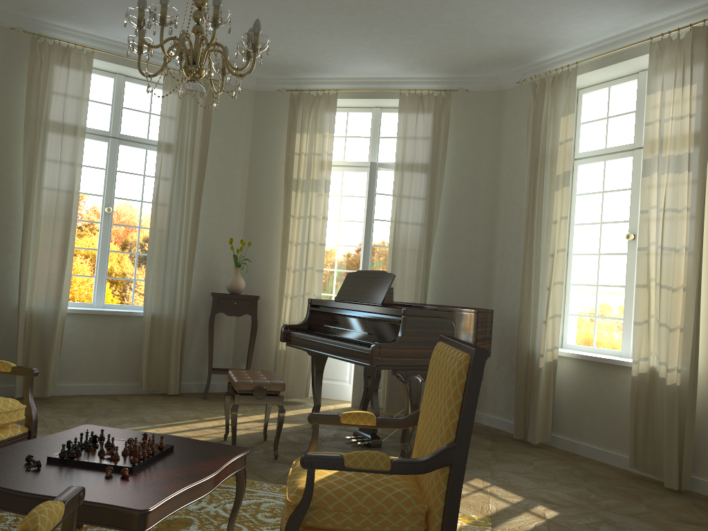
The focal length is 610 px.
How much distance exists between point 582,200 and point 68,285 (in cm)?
503

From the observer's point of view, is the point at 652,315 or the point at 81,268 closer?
the point at 652,315

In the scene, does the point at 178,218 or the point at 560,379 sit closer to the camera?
the point at 560,379

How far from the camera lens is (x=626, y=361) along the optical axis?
4.94 m

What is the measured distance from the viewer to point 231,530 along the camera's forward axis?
277 cm

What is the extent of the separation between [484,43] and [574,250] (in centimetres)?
213

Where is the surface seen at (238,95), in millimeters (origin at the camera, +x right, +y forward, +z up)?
(-1322, 7042, 1950)

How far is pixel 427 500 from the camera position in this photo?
7.12 ft

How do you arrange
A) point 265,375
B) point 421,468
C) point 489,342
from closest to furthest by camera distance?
point 421,468
point 265,375
point 489,342

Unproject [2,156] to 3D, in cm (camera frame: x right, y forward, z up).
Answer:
(-333, 581, 103)

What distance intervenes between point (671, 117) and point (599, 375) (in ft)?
7.06

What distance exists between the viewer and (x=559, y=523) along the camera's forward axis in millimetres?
3569

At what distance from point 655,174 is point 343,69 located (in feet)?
10.9

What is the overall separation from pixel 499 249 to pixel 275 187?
103 inches

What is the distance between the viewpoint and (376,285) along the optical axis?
490 centimetres

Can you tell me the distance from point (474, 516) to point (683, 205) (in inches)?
108

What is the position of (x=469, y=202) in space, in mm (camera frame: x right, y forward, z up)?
(1222, 6508, 672)

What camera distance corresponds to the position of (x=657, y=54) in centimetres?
481

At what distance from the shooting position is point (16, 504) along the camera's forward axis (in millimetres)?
2077

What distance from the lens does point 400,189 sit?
21.1 feet

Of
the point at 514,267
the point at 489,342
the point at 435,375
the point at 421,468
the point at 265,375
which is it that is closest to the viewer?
the point at 421,468

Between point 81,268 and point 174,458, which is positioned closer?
point 174,458

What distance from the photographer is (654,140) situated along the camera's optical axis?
15.8ft
